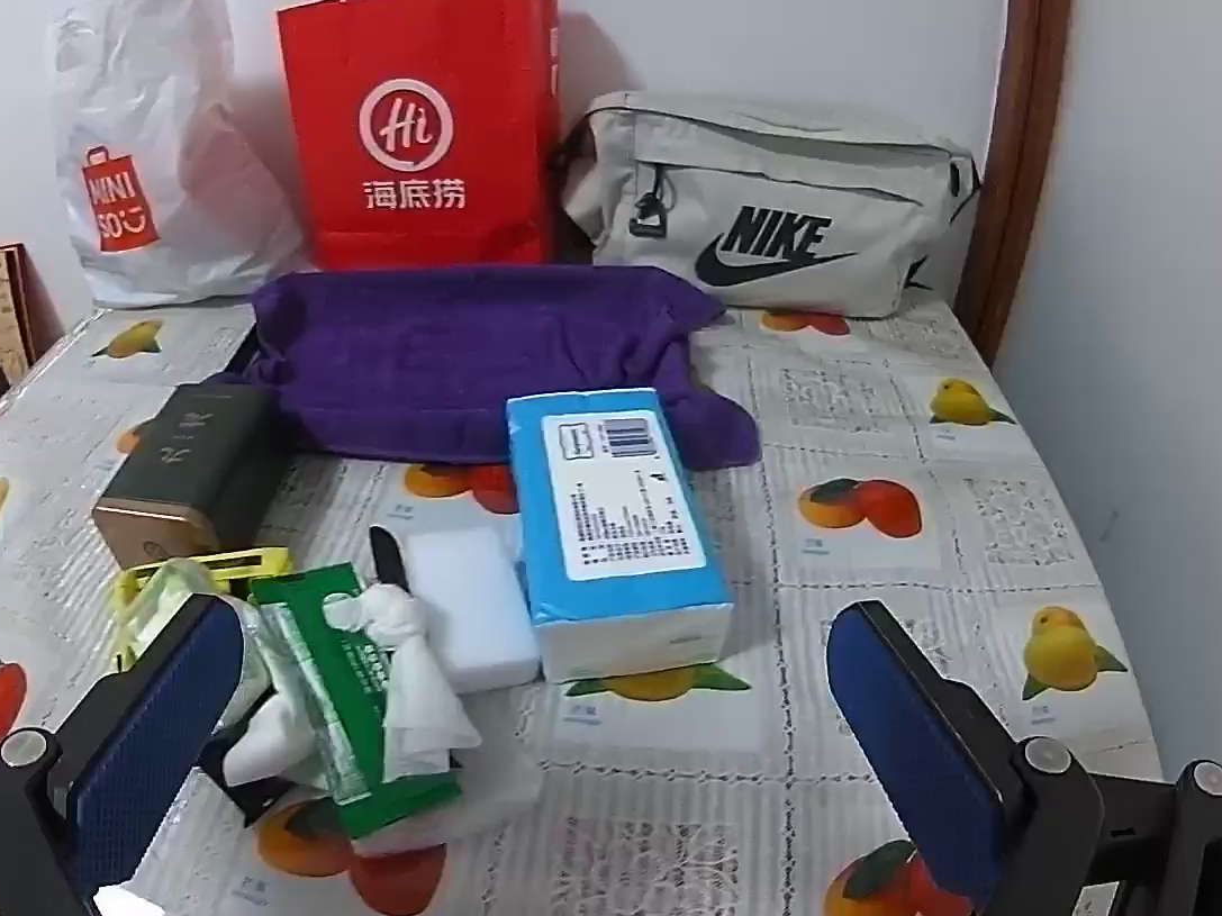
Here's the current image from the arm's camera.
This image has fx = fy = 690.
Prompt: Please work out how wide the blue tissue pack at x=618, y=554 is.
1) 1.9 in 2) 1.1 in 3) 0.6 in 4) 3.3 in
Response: 4

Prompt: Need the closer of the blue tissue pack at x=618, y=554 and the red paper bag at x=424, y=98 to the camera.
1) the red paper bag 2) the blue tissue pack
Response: 2

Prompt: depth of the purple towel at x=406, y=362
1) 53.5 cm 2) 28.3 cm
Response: 1

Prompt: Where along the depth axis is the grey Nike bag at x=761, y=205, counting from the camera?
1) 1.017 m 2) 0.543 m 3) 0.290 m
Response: 2

